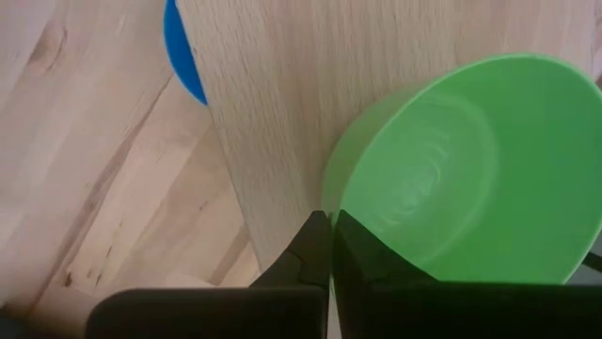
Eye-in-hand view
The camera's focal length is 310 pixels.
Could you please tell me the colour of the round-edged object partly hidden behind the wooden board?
Bright blue
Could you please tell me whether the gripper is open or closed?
The gripper is closed, with its fingertips together at the bowl's rim.
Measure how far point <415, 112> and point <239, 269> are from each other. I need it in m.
0.245 meters.
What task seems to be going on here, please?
The gripper seems to be picking up or moving a bowl by its rim.
